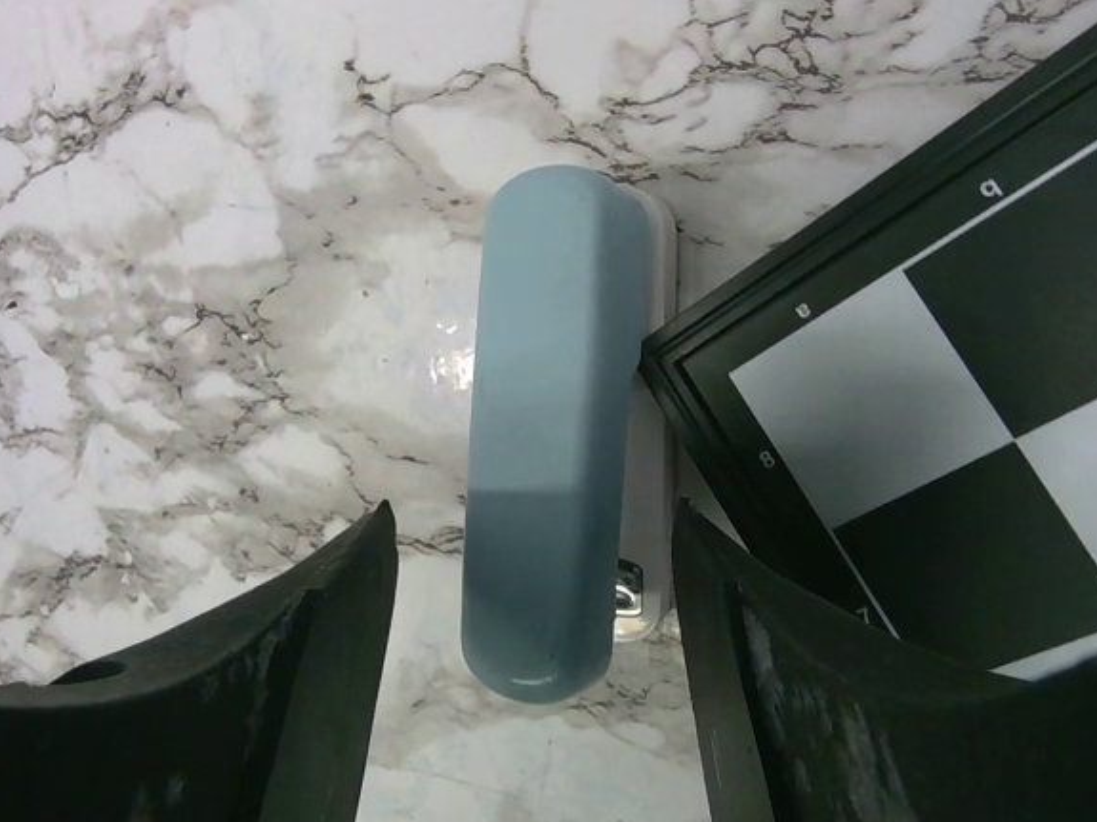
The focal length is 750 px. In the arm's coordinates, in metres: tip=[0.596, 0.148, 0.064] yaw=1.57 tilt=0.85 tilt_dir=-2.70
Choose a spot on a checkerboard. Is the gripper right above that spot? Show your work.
Checkerboard: at (979, 349)
Where the gripper would land: (533, 528)
Gap right in the image ≈ 0.077 m
Gap up in the image ≈ 0.035 m
Image right, in the arm's axes = (cos(yaw), sin(yaw)) = (cos(1.57), sin(1.57)) = (0.001, 1.000)
Image up, in the arm's axes = (-sin(yaw), cos(yaw)) = (-1.000, 0.001)
Move = gap right × image right + gap up × image up = 0.077 × (0.001, 1.000) + 0.035 × (-1.000, 0.001) = (-0.035, 0.077) m
Target = tip + move = (0.596, 0.148) + (-0.035, 0.077) = (0.561, 0.225) m
Distance to move = √((-0.035)² + 0.077²) = 0.085 m
Lined up (within 0.02 m)? 0.085 ≥ 0.02, so no
